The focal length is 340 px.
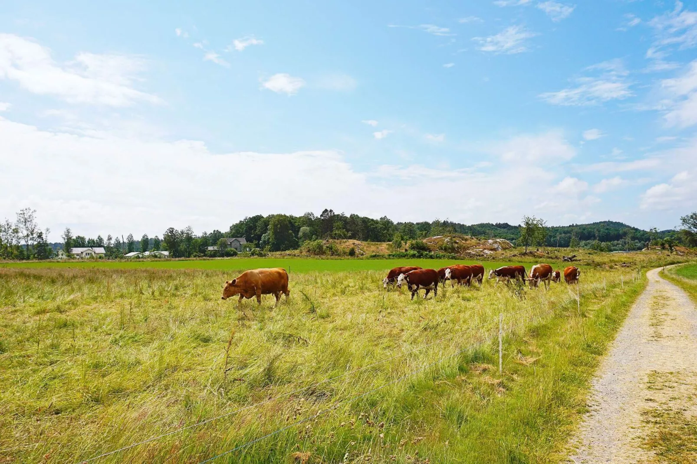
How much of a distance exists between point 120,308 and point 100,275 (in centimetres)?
1579

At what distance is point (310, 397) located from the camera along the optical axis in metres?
5.46

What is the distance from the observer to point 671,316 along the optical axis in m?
14.9

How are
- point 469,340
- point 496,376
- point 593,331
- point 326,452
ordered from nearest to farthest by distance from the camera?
point 326,452, point 496,376, point 469,340, point 593,331

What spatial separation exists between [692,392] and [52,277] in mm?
31496

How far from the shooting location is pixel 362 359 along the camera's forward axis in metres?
7.00

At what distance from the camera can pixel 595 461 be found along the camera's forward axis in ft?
14.8

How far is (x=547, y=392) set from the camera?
611 centimetres

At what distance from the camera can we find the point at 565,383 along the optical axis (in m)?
6.84

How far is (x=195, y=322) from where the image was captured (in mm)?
10586

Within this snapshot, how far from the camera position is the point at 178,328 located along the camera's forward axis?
31.2 feet

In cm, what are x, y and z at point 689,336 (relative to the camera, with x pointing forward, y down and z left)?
(1119, 341, -1110)

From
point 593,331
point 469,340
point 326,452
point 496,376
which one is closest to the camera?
point 326,452

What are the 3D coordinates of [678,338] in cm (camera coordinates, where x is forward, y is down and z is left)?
(1092, 340, -1048)

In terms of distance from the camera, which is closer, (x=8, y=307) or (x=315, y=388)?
(x=315, y=388)

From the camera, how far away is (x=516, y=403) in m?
5.77

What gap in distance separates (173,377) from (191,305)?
28.7 feet

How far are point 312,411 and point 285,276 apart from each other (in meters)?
12.2

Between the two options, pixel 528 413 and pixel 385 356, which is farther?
pixel 385 356

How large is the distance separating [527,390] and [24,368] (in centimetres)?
957

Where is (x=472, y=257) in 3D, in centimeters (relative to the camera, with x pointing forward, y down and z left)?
(7688, 568, -2773)

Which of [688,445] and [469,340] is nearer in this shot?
[688,445]

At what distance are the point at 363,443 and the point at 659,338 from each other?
11921mm
